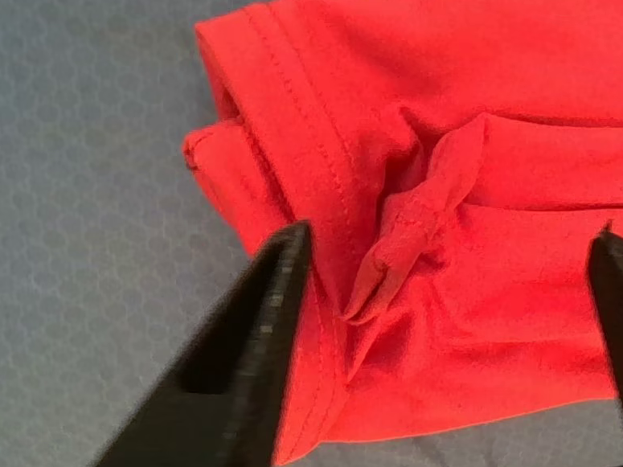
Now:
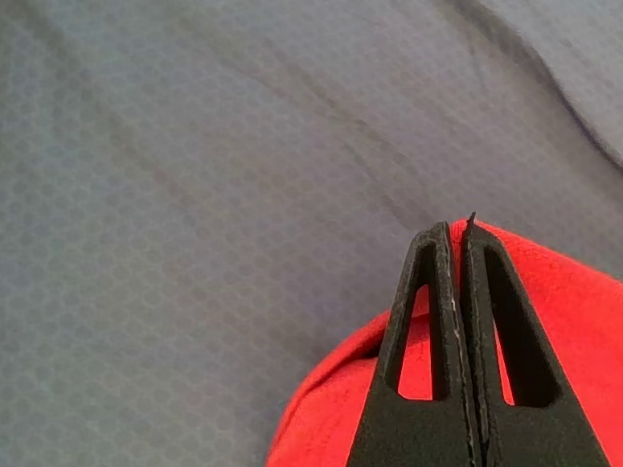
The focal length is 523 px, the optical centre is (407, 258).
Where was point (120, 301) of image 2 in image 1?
out of view
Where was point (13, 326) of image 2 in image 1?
out of view
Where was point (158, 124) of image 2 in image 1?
out of view
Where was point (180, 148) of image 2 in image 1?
out of view
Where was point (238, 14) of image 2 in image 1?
out of view
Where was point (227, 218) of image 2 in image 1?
out of view
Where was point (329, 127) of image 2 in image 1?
out of view
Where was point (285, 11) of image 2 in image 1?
out of view
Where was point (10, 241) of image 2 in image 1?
out of view
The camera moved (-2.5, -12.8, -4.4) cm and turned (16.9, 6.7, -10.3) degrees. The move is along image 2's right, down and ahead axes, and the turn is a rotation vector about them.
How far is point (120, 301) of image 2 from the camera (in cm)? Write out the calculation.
In image 1: out of view, so can't triangulate
Depth ≈ 22.6 cm
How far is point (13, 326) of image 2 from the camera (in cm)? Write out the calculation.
In image 1: out of view, so can't triangulate
Depth ≈ 21.4 cm
